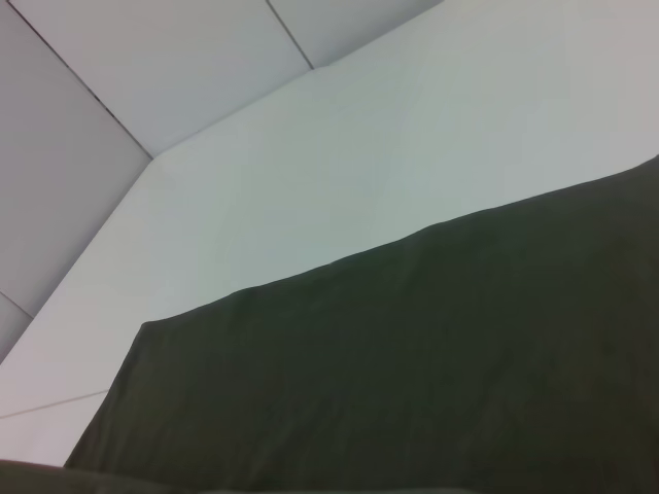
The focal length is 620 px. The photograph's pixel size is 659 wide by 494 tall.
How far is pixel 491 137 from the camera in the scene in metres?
0.533

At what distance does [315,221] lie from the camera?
0.615 metres

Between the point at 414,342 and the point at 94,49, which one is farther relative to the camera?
the point at 94,49

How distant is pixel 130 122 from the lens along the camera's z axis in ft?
3.835

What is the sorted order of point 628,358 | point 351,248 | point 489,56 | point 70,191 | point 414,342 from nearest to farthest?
point 628,358 → point 414,342 → point 351,248 → point 489,56 → point 70,191

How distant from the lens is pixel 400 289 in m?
0.449

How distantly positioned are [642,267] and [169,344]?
0.434m

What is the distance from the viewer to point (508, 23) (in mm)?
688

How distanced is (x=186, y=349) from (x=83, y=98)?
72.5 centimetres

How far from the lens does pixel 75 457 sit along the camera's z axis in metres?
0.557

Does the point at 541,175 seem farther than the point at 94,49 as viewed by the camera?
No

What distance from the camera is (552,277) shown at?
1.209 feet

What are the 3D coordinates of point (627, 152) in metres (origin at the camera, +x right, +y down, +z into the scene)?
(0.192, -0.063, 0.415)

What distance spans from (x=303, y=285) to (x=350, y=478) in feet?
0.709

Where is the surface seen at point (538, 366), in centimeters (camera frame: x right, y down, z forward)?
(10.5, 6.2, 32.7)

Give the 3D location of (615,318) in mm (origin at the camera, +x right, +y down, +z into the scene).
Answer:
(142, 36, 320)

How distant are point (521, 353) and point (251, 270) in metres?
0.339

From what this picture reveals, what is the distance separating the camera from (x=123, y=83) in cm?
110.2

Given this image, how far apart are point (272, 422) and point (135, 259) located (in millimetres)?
499

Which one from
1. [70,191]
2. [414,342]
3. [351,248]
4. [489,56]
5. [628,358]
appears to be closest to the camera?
[628,358]

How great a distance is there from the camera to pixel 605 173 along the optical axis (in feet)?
1.354

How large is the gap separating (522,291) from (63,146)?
0.922m
